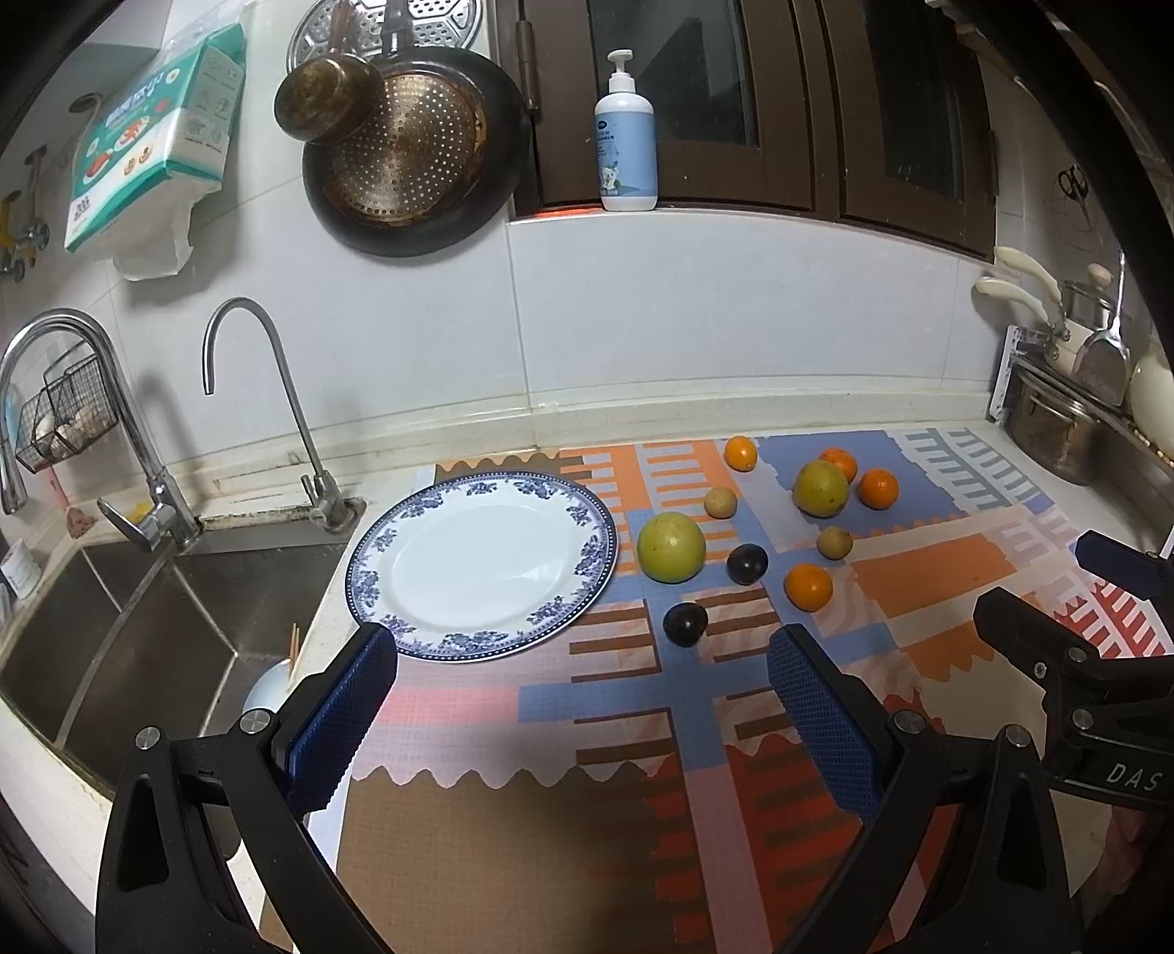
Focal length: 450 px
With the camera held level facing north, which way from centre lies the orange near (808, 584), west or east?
east
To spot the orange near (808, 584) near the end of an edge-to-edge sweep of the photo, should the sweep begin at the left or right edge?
left
